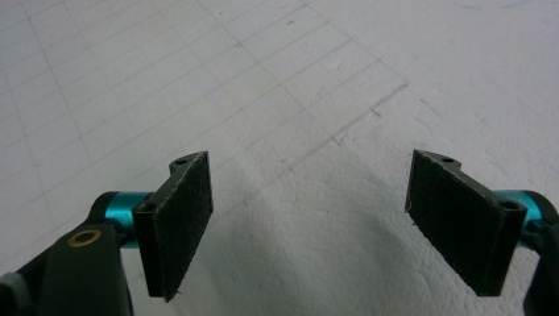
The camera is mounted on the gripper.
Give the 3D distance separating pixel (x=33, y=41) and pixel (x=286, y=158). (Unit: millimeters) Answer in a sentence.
They're about 183 mm apart.

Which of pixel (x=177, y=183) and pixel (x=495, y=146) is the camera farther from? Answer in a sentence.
That would be pixel (x=495, y=146).

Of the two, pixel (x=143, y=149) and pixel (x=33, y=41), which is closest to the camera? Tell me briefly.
Should be pixel (x=143, y=149).

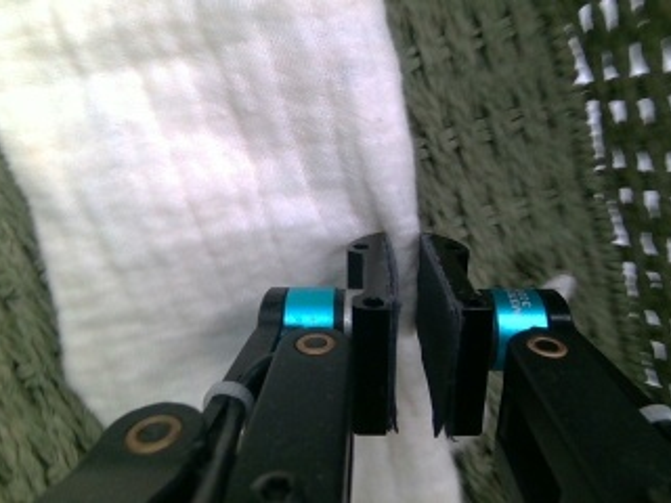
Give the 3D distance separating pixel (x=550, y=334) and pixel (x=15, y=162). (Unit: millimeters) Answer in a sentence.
They're about 121 mm apart.

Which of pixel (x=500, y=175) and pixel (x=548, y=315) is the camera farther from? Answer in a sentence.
That would be pixel (x=500, y=175).

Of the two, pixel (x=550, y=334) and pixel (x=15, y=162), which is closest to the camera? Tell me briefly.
Should be pixel (x=550, y=334).

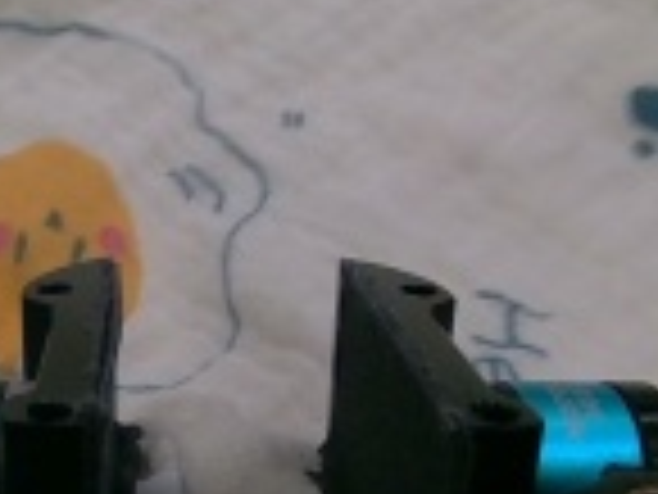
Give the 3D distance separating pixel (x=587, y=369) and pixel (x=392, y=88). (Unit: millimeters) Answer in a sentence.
They're about 58 mm apart.

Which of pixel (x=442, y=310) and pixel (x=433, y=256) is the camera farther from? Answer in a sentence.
That would be pixel (x=433, y=256).

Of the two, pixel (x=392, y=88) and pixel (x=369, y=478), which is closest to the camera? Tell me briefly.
Should be pixel (x=369, y=478).

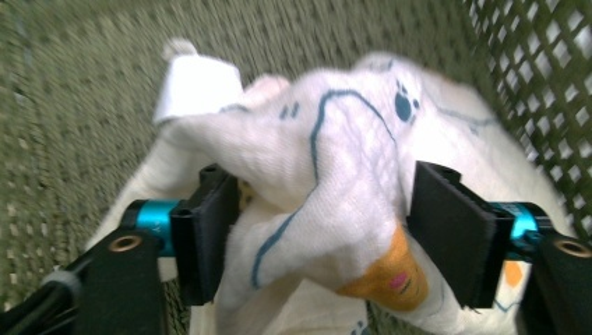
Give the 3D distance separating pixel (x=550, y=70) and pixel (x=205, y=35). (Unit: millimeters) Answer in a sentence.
They're about 171 mm apart.

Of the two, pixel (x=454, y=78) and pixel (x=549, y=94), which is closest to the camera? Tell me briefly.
Should be pixel (x=549, y=94).

